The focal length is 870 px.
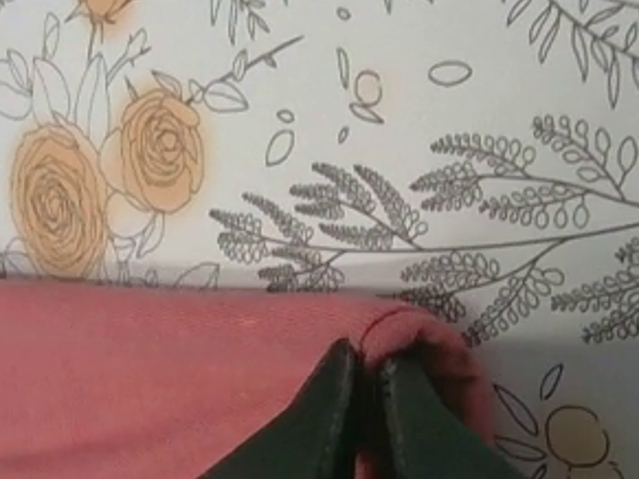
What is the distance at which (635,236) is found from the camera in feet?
0.404

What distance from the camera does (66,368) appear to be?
0.720 feet

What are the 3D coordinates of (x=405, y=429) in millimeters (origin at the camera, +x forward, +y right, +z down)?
(100, 10, 22)

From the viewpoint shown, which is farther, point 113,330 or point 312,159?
point 113,330

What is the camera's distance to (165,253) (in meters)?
0.190

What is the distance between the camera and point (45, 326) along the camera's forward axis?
0.223 meters

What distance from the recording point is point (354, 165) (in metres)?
0.154

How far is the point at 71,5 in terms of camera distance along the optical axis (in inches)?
7.84

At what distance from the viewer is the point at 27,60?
213 mm

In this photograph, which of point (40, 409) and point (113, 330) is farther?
point (40, 409)

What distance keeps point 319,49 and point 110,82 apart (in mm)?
60

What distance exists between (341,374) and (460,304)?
0.030m

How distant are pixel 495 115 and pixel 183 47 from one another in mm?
73

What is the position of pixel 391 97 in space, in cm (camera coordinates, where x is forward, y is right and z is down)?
(14.7, 1.3, -2.4)

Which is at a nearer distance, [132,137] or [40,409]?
[132,137]

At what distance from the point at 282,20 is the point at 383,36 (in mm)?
23

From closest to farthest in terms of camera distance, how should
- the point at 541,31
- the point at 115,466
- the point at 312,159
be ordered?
the point at 541,31, the point at 312,159, the point at 115,466

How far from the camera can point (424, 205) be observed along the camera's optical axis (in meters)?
0.146

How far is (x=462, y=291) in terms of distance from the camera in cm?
14.3

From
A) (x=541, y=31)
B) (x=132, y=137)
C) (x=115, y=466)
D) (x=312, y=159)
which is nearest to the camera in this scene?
(x=541, y=31)

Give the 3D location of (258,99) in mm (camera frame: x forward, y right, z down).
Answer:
(167, -12, -27)

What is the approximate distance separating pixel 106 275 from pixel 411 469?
132mm

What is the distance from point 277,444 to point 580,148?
0.065 metres
